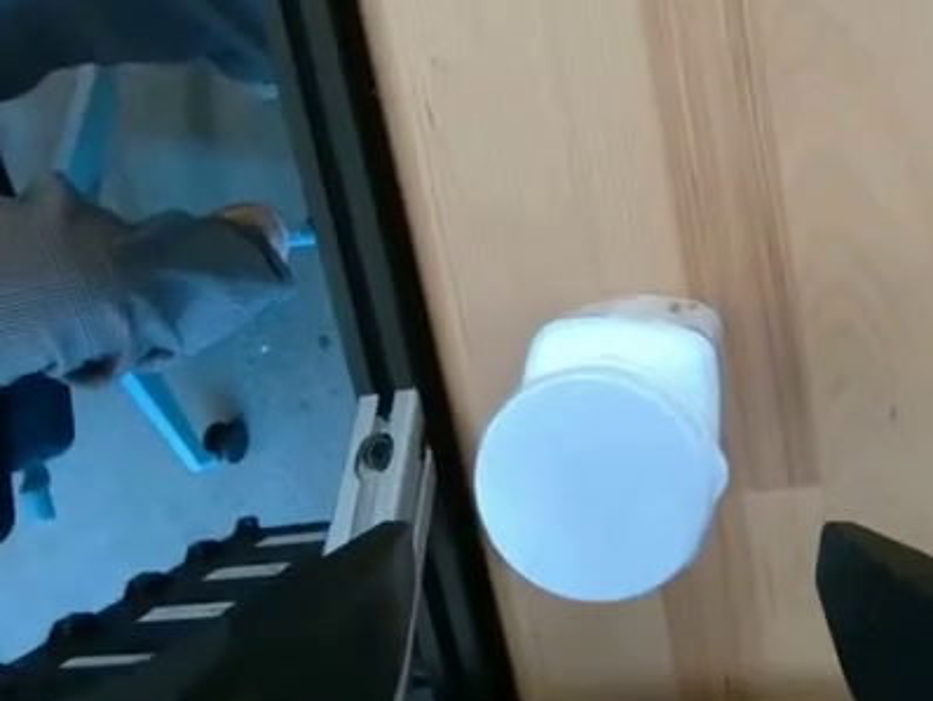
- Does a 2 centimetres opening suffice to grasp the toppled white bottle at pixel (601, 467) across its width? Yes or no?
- No
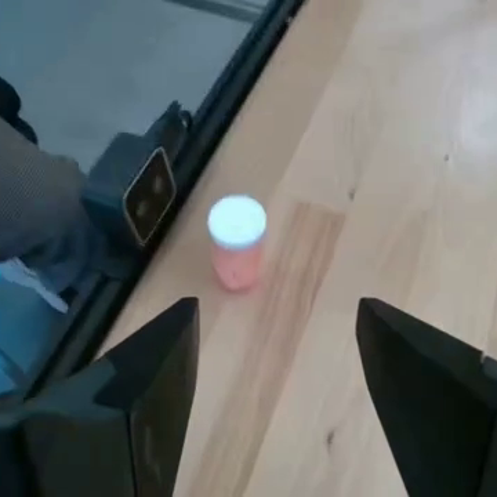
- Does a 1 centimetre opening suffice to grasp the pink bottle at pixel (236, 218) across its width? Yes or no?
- No
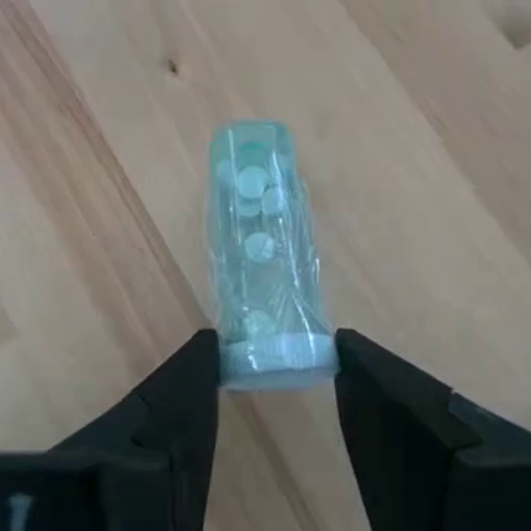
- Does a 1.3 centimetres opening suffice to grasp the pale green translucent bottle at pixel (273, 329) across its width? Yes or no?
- No
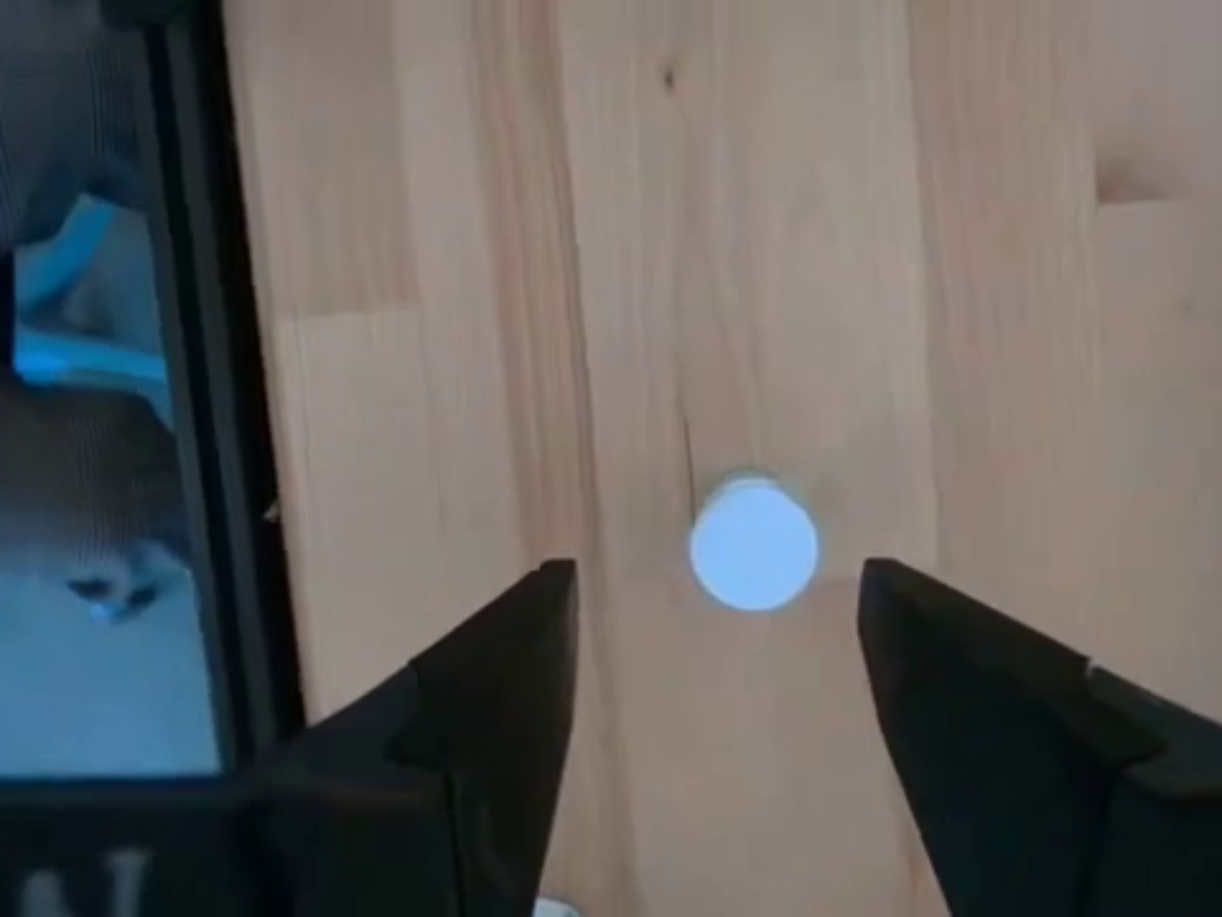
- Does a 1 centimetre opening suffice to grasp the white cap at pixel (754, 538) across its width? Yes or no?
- No
